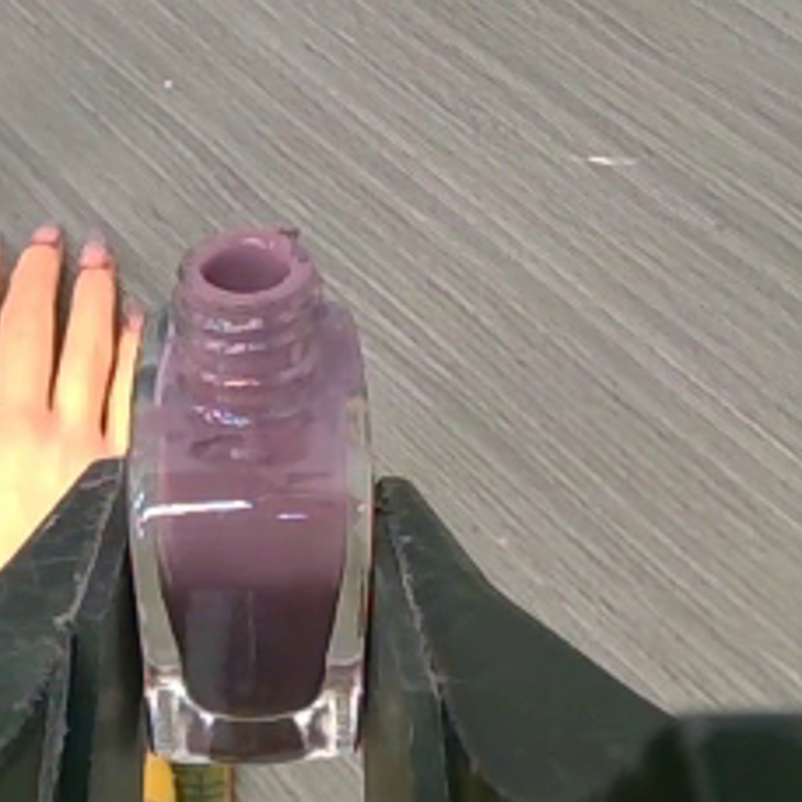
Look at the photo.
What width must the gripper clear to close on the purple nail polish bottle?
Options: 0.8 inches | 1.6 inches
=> 0.8 inches
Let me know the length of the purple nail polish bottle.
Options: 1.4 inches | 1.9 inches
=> 1.9 inches
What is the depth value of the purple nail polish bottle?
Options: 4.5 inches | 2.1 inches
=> 4.5 inches
